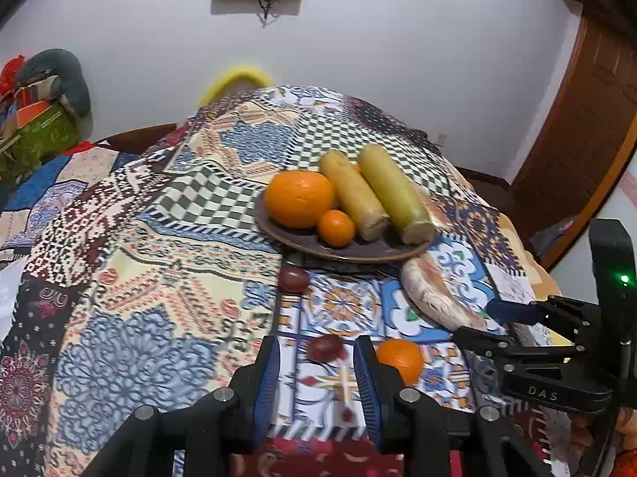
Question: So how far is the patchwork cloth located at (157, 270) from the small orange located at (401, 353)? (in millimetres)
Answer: It comes to 194 millimetres.

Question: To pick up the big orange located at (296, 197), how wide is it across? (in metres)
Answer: About 0.064 metres.

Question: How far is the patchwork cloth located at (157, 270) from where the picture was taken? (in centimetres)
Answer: 19.2 centimetres from the camera.

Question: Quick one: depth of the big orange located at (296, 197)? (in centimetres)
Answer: Depth: 23.2 centimetres.

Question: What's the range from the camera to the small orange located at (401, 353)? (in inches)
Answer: I'd estimate 6.4 inches.

